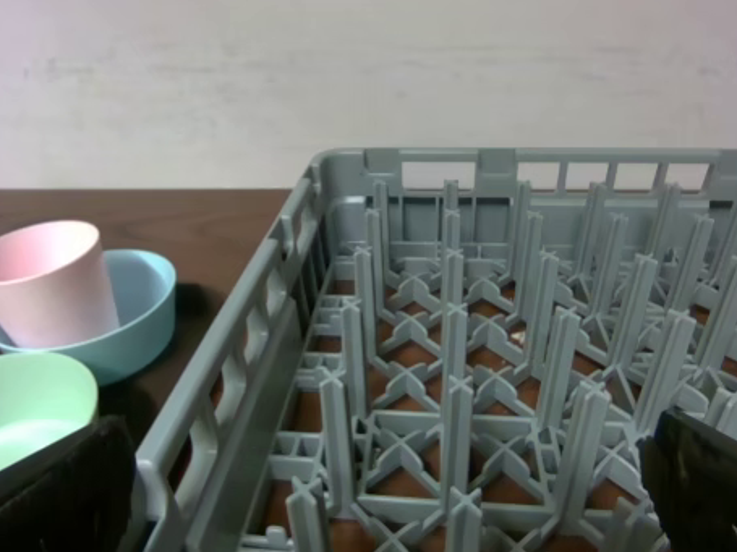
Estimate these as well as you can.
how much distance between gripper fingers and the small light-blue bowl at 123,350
29.3 centimeters
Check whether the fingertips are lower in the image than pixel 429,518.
no
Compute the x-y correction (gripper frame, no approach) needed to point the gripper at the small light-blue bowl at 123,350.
16.7 centimeters to the left; 11.7 centimeters down
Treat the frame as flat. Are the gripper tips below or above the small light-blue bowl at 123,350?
below
